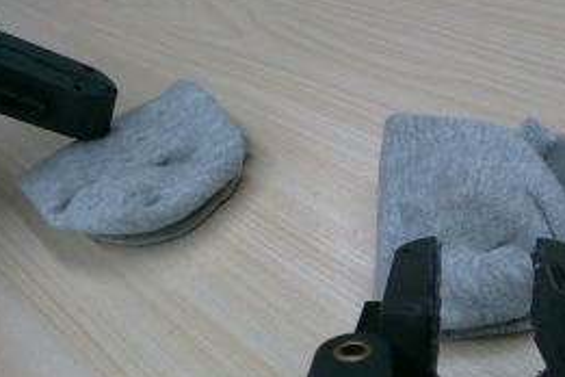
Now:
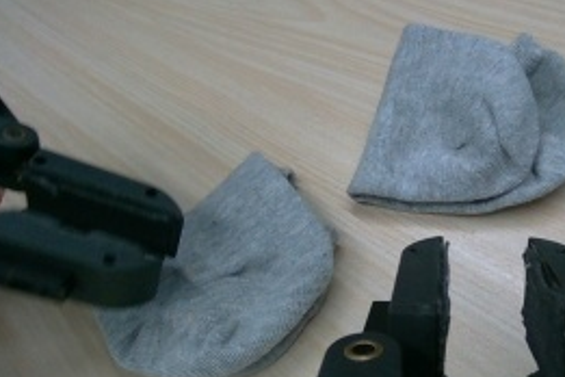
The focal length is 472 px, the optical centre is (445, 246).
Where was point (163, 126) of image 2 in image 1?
hidden
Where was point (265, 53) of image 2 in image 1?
[181, 65]
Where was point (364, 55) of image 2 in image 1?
[277, 71]
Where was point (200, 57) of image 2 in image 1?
[115, 66]
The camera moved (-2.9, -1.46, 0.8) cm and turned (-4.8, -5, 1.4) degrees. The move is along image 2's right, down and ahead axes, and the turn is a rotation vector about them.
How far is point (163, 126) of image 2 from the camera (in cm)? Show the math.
Match in image 1: hidden, so can't triangulate
Depth by eye ≈ 23.6 cm
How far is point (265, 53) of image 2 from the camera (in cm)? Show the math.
Match in image 1: (181, 65)
Lens distortion: small
Corrected for the turn = (181, 65) rotated by (4.8, 5, -1.4) degrees = (220, 33)
Shift in x = 220 - 265 = -45 px
Pixels from centre = 220 - 445 = -225 px
Depth = (focal length · move right - pixels from centre · move ahead) / shift = (472 · (-2.9) - (-225) · 0.8) / (-45) = (-1368.8 - (-180)) / (-45) = -1188.8 / (-45) = 26.4 cm
